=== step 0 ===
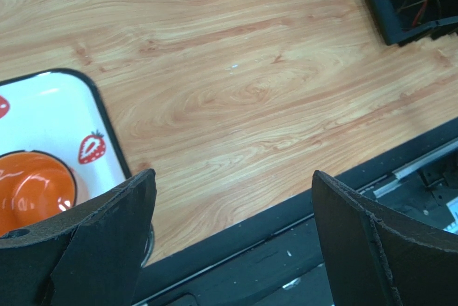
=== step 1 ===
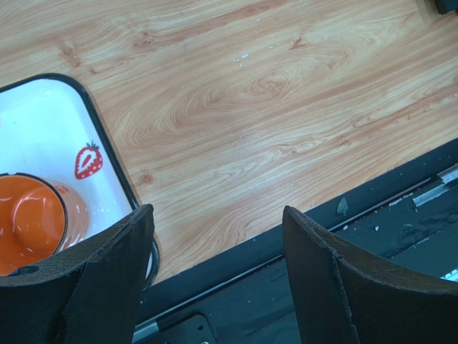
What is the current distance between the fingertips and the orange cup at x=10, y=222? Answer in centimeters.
27.9 cm
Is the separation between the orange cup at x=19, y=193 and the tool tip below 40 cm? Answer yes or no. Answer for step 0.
yes
